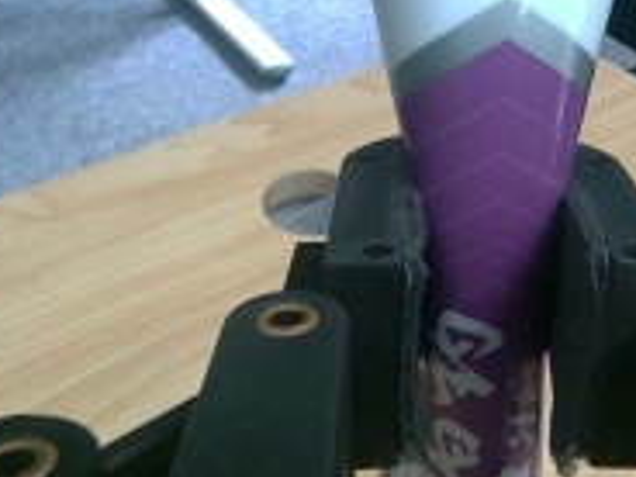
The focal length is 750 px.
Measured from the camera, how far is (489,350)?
3.45 inches

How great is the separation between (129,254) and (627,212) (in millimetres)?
296

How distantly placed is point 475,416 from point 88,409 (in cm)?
23.4

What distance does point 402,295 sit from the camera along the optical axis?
0.252ft

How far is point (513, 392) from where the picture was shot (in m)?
0.089

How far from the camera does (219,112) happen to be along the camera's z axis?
1.361 metres

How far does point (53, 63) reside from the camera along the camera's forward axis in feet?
4.789

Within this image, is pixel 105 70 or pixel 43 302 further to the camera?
pixel 105 70

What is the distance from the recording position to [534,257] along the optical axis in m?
0.085

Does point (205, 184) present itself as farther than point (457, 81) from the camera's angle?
Yes

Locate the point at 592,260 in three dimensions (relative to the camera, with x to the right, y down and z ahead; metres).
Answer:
(0.028, 0.002, 0.075)

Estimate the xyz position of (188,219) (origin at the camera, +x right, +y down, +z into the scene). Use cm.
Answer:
(-6.1, -1.0, 36.8)

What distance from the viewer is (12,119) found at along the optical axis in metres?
1.339

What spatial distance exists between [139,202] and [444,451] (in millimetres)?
303

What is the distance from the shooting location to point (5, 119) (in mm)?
1338

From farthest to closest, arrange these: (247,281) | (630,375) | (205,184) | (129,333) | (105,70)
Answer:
(105,70) → (205,184) → (247,281) → (129,333) → (630,375)

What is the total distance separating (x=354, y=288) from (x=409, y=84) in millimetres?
23
